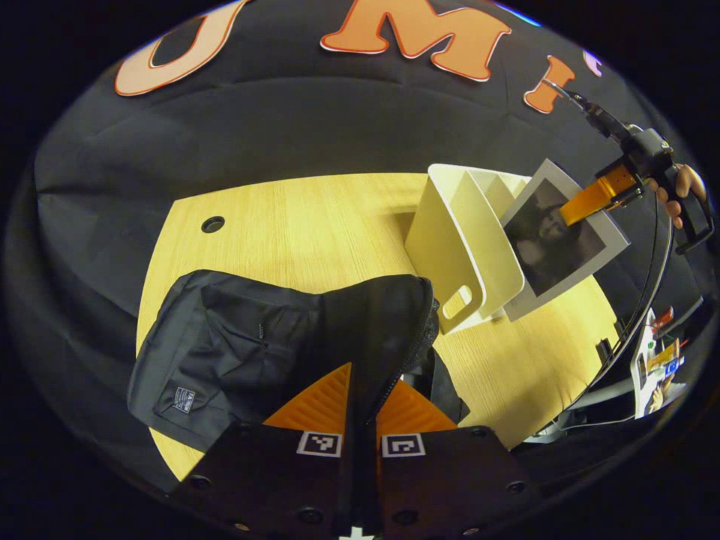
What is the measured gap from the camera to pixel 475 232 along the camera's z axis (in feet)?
1.28

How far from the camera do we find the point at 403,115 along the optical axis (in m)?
0.44

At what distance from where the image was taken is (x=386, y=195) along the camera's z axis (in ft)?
1.95

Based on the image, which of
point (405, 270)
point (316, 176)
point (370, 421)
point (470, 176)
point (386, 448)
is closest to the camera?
point (386, 448)

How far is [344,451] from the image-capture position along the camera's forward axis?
0.06 meters

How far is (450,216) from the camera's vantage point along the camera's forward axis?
1.068 ft

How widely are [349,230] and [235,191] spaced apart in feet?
1.09

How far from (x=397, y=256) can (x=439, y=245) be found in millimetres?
127

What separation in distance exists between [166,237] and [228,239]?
182 millimetres

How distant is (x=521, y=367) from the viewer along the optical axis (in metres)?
0.38

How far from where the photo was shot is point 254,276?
415mm

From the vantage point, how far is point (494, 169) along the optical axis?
68.7 centimetres

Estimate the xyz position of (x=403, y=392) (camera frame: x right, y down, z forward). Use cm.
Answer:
(2.2, 7.0, 10.5)

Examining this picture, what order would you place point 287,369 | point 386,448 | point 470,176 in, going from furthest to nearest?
point 470,176
point 287,369
point 386,448

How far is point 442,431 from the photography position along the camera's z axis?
65 millimetres

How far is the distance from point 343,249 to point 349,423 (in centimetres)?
41.8

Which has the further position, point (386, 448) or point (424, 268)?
point (424, 268)

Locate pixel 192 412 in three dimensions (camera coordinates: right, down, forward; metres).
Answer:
(-0.210, 0.200, 0.192)

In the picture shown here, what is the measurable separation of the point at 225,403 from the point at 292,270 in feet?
0.94

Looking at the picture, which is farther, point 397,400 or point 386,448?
point 397,400

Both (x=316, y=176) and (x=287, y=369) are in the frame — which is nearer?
(x=287, y=369)

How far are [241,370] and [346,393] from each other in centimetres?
22.9

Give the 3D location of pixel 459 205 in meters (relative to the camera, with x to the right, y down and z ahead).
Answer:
(0.189, -0.139, 0.414)
